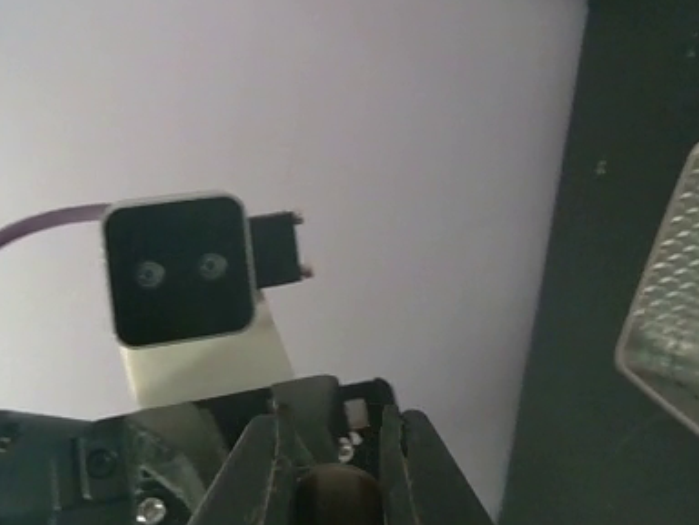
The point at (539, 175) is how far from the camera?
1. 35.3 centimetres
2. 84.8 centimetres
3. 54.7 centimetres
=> 2
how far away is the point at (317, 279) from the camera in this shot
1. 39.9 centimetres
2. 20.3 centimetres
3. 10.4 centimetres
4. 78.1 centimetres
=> 4
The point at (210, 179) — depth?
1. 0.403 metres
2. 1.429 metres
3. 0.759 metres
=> 3
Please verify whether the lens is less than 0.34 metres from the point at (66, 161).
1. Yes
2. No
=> 2
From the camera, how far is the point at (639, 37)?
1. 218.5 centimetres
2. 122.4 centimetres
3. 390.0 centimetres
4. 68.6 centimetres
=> 4
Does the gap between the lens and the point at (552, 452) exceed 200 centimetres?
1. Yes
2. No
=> 2
